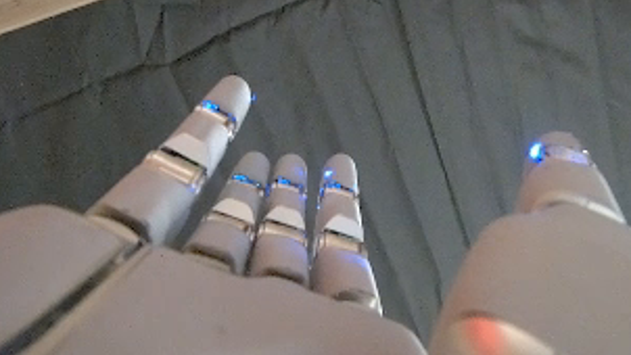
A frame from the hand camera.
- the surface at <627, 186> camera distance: 97.4 centimeters
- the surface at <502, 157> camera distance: 90.4 centimeters
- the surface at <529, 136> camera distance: 90.9 centimeters
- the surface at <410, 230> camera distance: 88.9 centimeters
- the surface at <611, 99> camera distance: 92.3 centimeters
